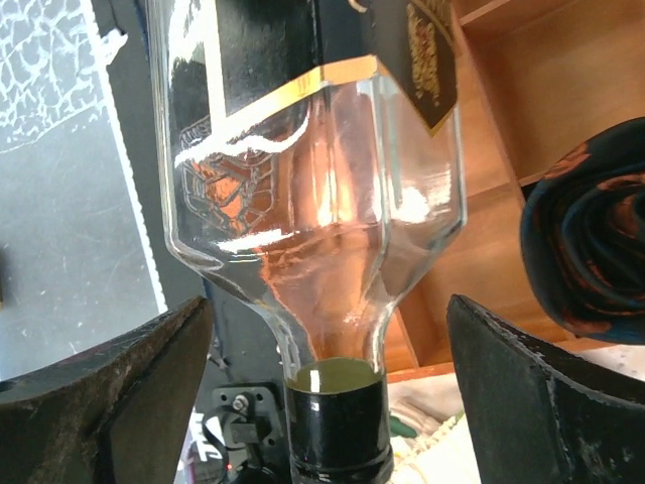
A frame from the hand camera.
**Question:** Depth of the surface at <11, 85> minus depth of the surface at <567, 271>? Tell me briefly.
**Answer:** About 275 millimetres further away.

**Question:** I'm trying to figure out if the surface at <517, 272> or the surface at <442, 234> is closer to the camera. Which? Tell me briefly.
**Answer:** The surface at <442, 234> is closer.

**Question:** Report the depth value at the surface at <236, 148>. Tell me briefly.
**Answer:** Depth: 91 millimetres.

**Question:** How much depth separates the surface at <370, 429> from the surface at <103, 187>? Tell me briefly.
**Answer:** Around 323 millimetres, I think.

**Question:** What is the true 3D distance from the surface at <370, 429> to the surface at <103, 187>? Tell me briefly.
**Answer:** That's roughly 405 millimetres.

